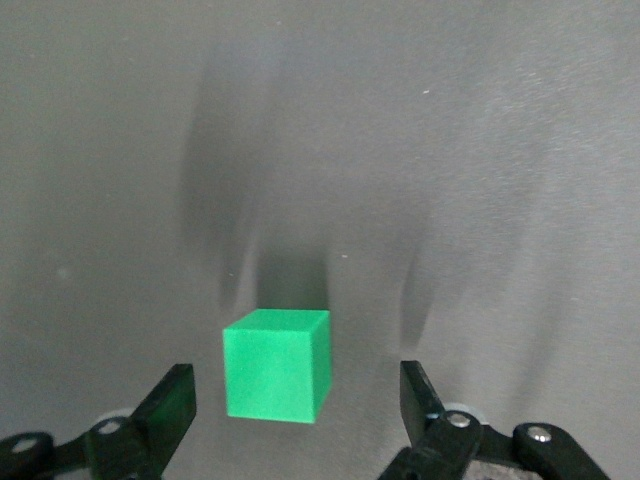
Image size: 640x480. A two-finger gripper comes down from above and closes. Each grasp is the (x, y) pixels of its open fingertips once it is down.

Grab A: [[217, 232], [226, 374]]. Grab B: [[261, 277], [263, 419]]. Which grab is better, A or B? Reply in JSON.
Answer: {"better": "B", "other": "slips"}

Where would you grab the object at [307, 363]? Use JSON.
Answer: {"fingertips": [[276, 271], [297, 429]]}

